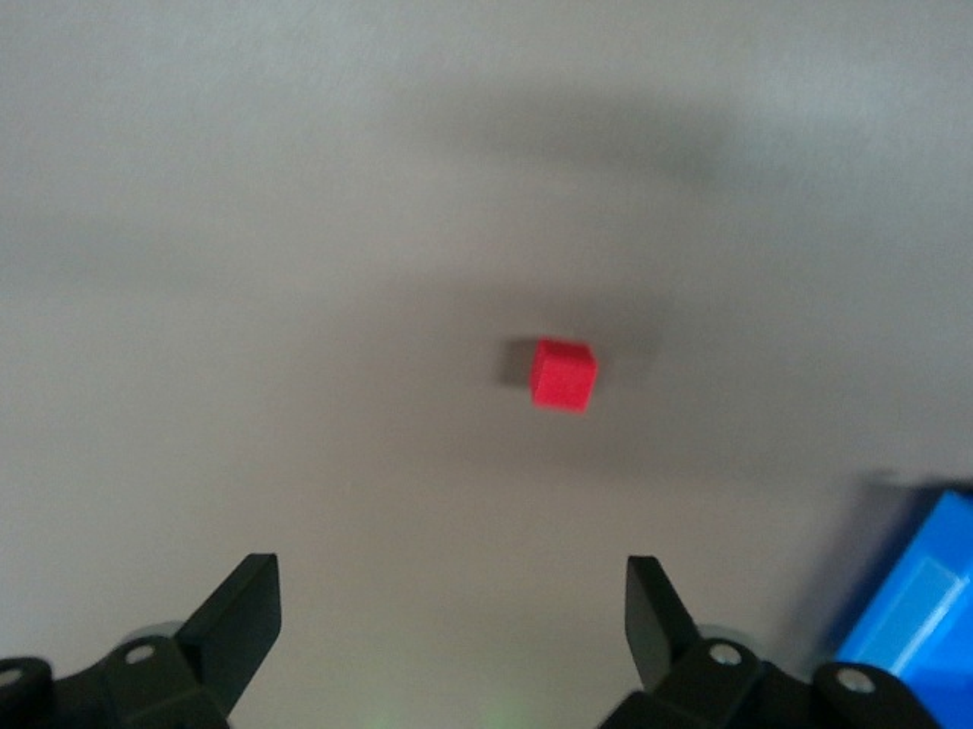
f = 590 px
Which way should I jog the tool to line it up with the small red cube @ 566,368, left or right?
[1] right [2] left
1
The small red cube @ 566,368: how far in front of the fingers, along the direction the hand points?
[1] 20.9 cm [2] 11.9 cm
1
